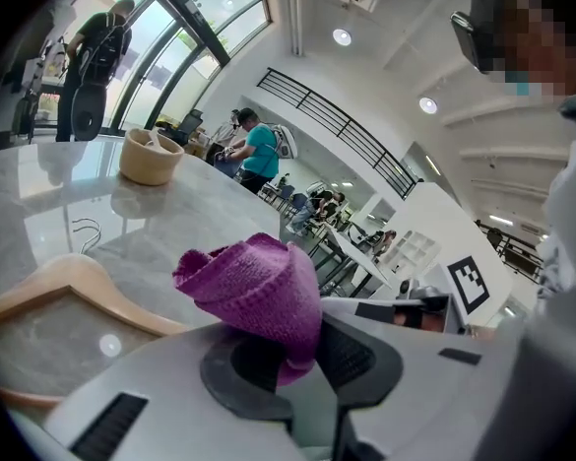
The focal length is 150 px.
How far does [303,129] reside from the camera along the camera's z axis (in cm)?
383.0

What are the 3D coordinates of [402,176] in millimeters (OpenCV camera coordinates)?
(3745, -1808, 3995)

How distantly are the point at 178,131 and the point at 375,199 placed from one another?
213.54 inches

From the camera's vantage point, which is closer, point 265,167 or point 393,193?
point 265,167

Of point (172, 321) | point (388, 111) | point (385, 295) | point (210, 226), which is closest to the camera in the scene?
point (172, 321)

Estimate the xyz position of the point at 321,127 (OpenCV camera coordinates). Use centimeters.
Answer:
(94.8, -302.2, 379.0)

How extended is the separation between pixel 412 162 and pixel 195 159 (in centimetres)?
675.3

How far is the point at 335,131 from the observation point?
3.833m

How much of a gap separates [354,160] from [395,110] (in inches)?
95.99

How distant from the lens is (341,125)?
3.717m

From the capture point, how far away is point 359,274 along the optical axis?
2.760m

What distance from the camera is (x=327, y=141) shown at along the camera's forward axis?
389.0cm

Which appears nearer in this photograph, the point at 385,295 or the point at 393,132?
the point at 385,295

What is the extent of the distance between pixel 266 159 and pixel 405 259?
11.639ft

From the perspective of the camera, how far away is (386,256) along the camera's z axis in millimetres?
3364

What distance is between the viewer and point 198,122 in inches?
91.88

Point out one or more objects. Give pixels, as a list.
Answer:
- purple knitted cloth (256, 288)

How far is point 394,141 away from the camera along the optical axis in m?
3.784
